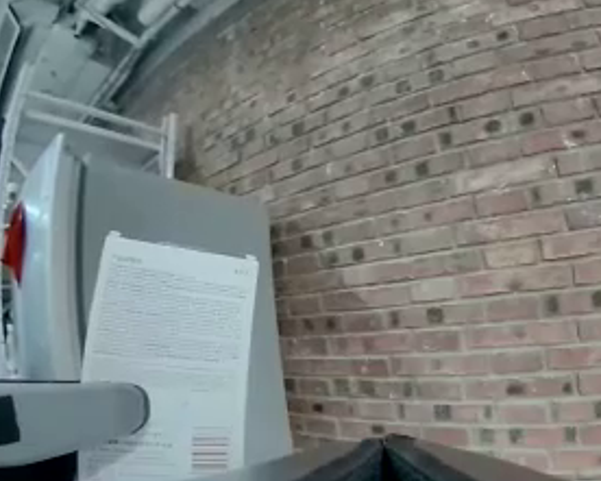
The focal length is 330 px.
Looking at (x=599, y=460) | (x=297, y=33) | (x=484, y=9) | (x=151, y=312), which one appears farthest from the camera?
(x=297, y=33)

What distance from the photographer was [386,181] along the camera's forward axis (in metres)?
0.79

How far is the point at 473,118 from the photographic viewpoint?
0.67 metres

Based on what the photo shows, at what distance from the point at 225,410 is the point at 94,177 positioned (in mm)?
564

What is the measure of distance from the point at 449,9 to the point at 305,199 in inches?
25.84

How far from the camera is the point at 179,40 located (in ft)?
5.16

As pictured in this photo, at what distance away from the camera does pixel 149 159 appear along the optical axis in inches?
52.94

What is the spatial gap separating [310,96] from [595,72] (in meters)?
0.77

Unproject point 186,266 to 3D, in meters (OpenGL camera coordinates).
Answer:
(-0.066, -0.014, -0.192)

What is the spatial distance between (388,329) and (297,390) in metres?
0.35

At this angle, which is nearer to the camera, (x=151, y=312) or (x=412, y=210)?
(x=151, y=312)

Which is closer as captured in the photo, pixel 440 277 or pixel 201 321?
pixel 201 321

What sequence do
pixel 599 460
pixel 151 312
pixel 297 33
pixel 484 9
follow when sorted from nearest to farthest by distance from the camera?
pixel 151 312
pixel 599 460
pixel 484 9
pixel 297 33

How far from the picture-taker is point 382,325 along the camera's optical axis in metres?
0.76

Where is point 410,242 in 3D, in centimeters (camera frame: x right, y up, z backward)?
(25.4, -0.3, -73.6)

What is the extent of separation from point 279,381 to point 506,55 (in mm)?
1011

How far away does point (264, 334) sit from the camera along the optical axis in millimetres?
849

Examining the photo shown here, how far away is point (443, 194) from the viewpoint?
2.286 feet

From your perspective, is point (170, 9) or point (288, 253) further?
point (170, 9)

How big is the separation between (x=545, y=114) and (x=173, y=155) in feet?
4.06

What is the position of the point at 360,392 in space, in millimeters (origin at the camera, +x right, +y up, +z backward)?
(141, -391, -782)

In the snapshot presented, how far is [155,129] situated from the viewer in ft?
4.15

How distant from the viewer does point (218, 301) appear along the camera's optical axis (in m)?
0.19
